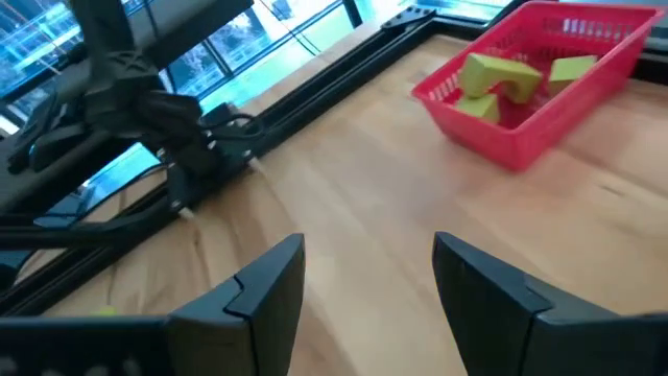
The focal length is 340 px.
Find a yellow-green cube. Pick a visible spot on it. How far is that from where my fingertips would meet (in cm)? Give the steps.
Where the fingertips would meet: pixel (373, 247), depth ≈ 10.9 cm
Yellow-green cube: pixel (569, 68), depth ≈ 27.3 cm
Forward = object depth - fingertip depth = 27.3 - 10.9 = 16.4 cm
Right of the fingertips ≈ 17.6 cm
Down from the fingertips ≈ -11.7 cm
Total distance = √(forward² + right² + down²) = √(16.4² + 17.6² + (-11.7)²) = 26.8 cm
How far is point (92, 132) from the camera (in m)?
0.634
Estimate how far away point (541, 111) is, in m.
0.229
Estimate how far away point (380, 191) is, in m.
0.318
